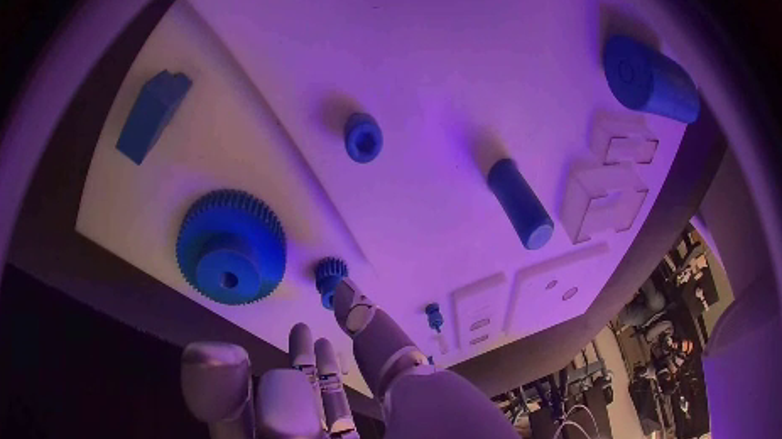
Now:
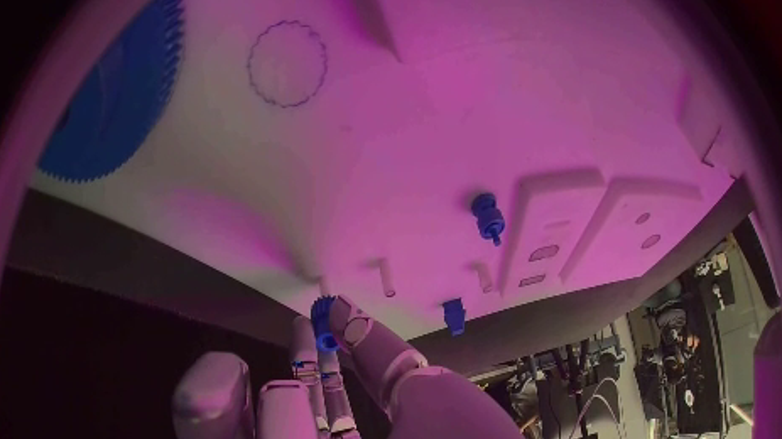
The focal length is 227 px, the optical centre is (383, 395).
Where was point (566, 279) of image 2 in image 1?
[508, 332]
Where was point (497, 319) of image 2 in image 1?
[466, 367]
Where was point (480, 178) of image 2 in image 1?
[426, 297]
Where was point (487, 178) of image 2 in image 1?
[430, 296]
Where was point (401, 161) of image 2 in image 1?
[381, 299]
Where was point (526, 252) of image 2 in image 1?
[466, 326]
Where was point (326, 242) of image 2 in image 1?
[343, 336]
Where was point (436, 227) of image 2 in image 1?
[405, 323]
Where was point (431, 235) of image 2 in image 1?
[403, 327]
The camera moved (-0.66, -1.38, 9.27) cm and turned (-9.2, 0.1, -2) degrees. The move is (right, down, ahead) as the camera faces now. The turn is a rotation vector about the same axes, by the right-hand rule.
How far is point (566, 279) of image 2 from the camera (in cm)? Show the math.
Same point in image 1: (508, 332)
Lens distortion: too large to triangulate
Depth ≈ 16.3 cm
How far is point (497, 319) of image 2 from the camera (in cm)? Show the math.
Same point in image 1: (466, 367)
Lens distortion: too large to triangulate
Depth ≈ 27.4 cm
